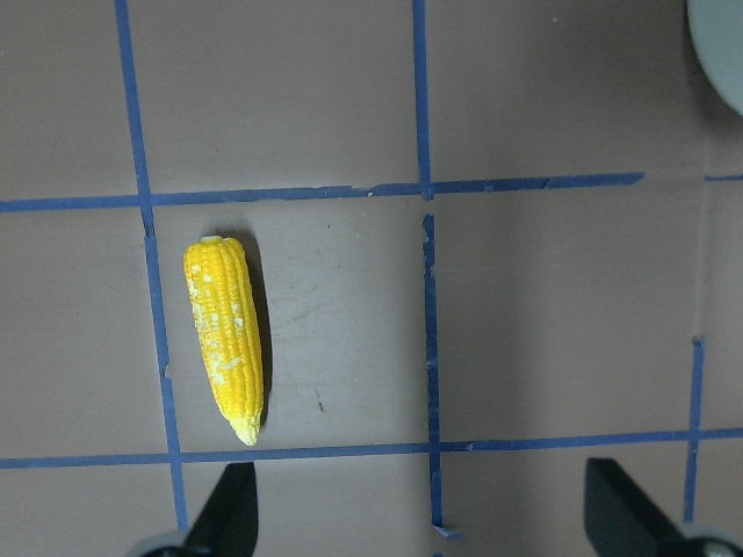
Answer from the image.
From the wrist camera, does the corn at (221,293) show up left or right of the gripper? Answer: left
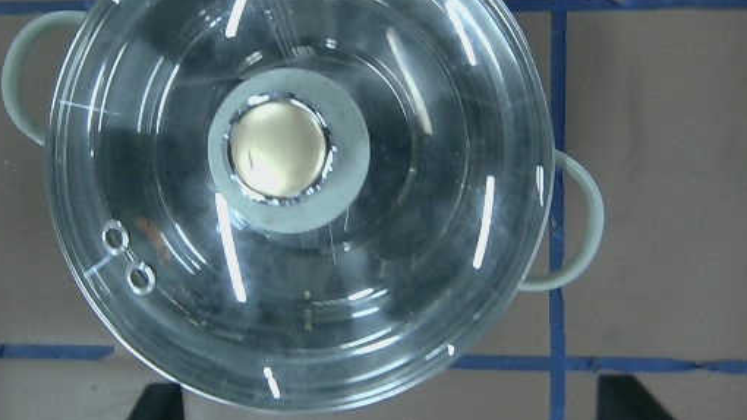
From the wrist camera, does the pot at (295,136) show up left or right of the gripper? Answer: left
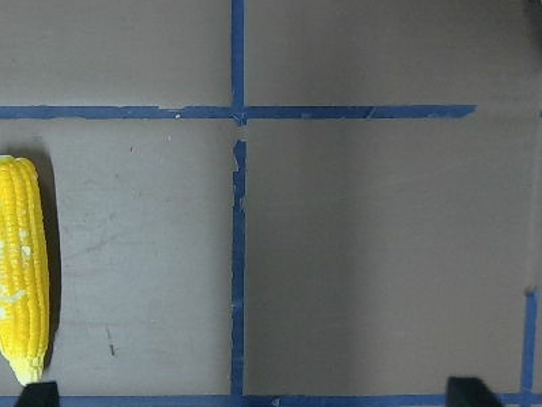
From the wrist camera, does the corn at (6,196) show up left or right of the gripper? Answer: left
